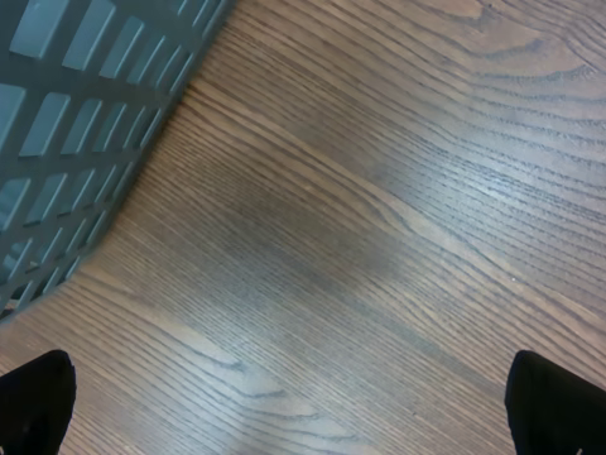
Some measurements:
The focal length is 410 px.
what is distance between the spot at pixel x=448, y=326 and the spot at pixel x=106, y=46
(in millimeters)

258 mm

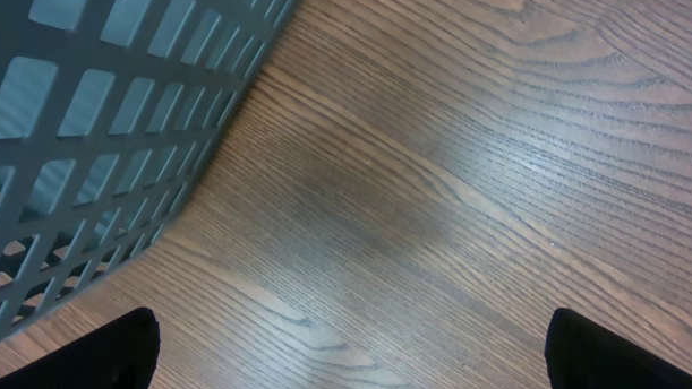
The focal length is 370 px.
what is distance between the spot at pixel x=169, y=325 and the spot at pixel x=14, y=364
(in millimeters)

192 mm

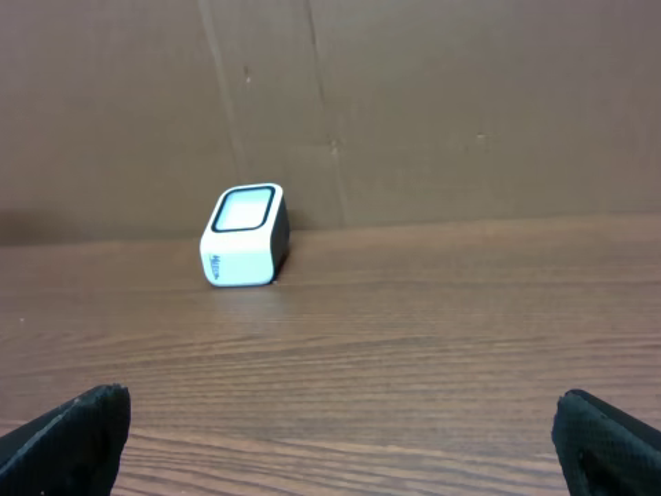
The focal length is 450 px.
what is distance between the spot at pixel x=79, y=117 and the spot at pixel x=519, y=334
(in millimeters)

692 mm

